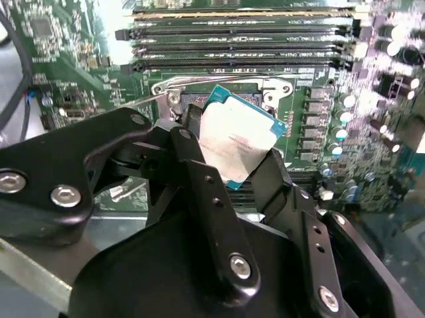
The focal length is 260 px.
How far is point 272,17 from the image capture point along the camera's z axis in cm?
16.9

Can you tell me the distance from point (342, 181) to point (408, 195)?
49 mm

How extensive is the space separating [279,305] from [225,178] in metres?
0.102

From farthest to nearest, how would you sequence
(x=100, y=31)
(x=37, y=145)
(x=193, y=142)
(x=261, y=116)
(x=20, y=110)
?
(x=20, y=110)
(x=100, y=31)
(x=261, y=116)
(x=193, y=142)
(x=37, y=145)

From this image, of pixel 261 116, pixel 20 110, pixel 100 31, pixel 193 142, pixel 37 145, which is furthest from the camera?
pixel 20 110

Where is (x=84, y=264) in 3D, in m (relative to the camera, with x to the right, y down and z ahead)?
(-0.030, 0.026, 0.062)

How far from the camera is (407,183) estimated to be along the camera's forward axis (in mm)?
212

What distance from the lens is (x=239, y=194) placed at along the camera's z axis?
9.41 inches

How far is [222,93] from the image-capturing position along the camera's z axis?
0.140m

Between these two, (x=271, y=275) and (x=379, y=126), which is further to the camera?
(x=379, y=126)

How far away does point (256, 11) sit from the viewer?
6.59 inches

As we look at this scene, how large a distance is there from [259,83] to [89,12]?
12.5 centimetres

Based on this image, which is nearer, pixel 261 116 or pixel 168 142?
pixel 168 142

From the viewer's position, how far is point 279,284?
0.074 metres

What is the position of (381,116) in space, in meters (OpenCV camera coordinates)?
(0.131, -0.031, 0.202)

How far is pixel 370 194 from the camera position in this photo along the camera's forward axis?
0.238 meters

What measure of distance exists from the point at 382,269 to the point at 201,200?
0.238 feet

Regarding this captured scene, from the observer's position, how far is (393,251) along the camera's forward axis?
0.671ft

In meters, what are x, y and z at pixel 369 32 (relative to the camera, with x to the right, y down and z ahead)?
(0.097, -0.076, 0.159)

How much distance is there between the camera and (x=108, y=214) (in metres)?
0.256

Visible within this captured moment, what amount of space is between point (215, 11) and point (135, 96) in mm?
83

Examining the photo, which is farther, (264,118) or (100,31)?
(100,31)

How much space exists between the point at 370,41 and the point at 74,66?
207 mm
